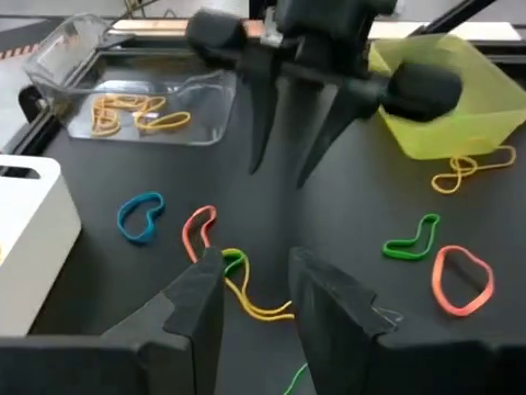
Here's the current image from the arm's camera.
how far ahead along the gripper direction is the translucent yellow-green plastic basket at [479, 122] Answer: Something like 0.289 m.
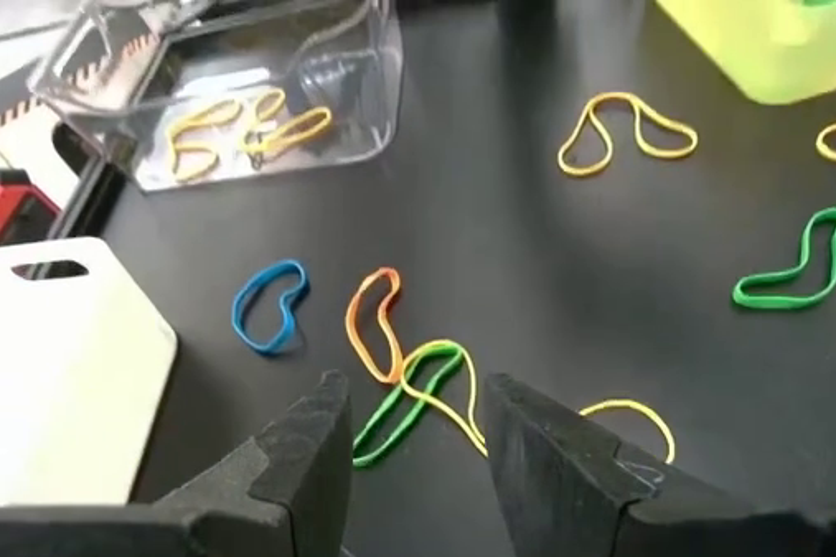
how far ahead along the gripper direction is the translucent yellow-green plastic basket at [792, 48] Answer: Something like 0.222 m.
